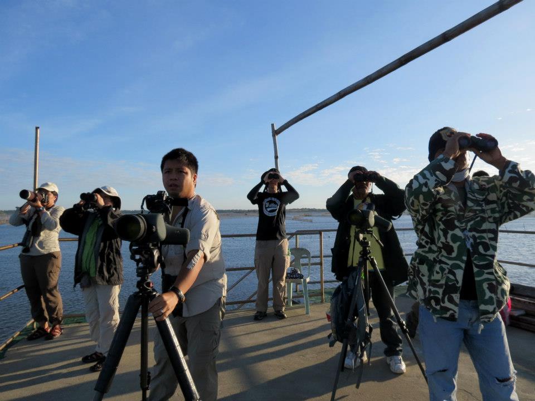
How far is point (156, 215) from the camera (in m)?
1.330
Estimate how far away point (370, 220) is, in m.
2.244
